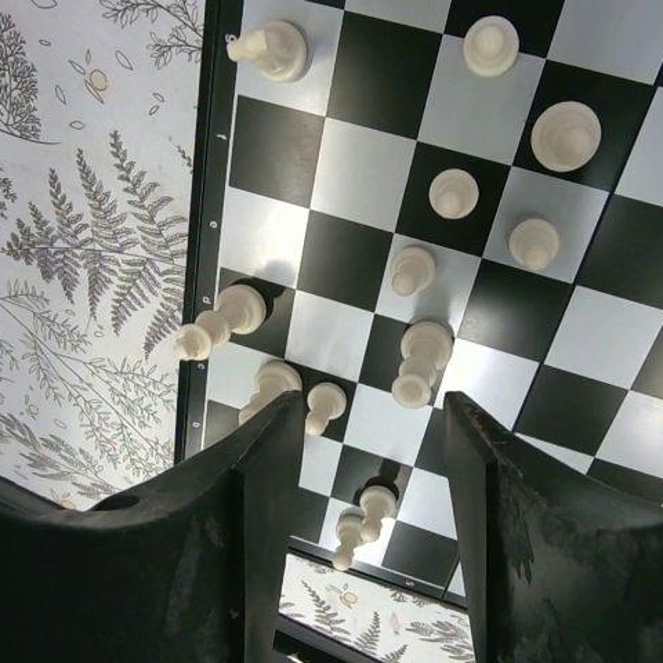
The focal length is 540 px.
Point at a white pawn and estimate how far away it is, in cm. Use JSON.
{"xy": [427, 344], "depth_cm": 19.2}
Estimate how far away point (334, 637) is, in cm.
31.2
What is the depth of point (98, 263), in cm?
24.2
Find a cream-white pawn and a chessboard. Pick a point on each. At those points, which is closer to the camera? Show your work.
Cream-white pawn: pixel (325, 401), depth ≈ 21.7 cm
Chessboard: pixel (620, 358), depth ≈ 19.0 cm
Depths: 19.0 < 21.7
Closer to the camera: chessboard
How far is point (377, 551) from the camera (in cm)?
25.4
